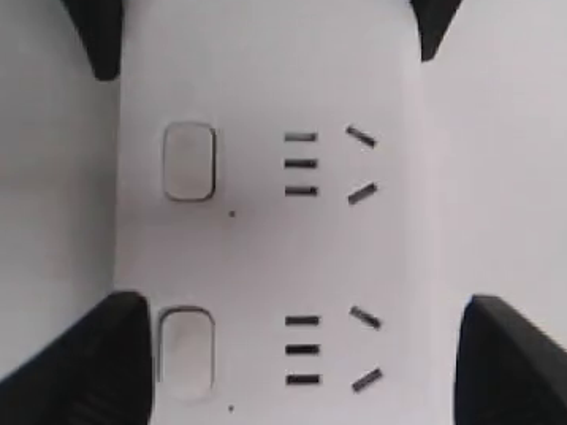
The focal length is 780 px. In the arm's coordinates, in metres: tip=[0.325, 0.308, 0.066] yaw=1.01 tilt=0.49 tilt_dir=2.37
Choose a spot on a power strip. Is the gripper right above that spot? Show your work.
Power strip: pixel (268, 248)
Where the gripper would land: (273, 356)
Gap right in the image ≈ -0.001 m
Gap up in the image ≈ 0.024 m
Image right, in the arm's axes = (cos(yaw), sin(yaw)) = (cos(1.01), sin(1.01)) = (0.532, 0.847)
Image up, in the arm's axes = (-sin(yaw), cos(yaw)) = (-0.847, 0.532)
Move = gap right * image right + gap up * image up = -0.001 * (0.532, 0.847) + 0.024 * (-0.847, 0.532) = (-0.021, 0.012) m
Target = tip + move = (0.325, 0.308) + (-0.021, 0.012) = (0.304, 0.320) m
Distance to move = sqrt((-0.021)^2 + 0.012^2) = 0.024 m
Lined up (within 0.02 m)? 0.024 >= 0.02, so no
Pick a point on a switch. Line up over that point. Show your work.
Switch: pixel (190, 141)
Where the gripper would land: (273, 356)
Gap right in the image ≈ -0.019 m
Gap up in the image ≈ 0.047 m
Image right, in the arm's axes = (cos(yaw), sin(yaw)) = (cos(1.01), sin(1.01)) = (0.532, 0.847)
Image up, in the arm's axes = (-sin(yaw), cos(yaw)) = (-0.847, 0.532)
Move = gap right * image right + gap up * image up = -0.019 * (0.532, 0.847) + 0.047 * (-0.847, 0.532) = (-0.050, 0.009) m
Target = tip + move = (0.325, 0.308) + (-0.050, 0.009) = (0.275, 0.317) m
Distance to move = sqrt((-0.050)^2 + 0.009^2) = 0.051 m
Already lined up (within 0.02 m)? 0.051 >= 0.02, so no
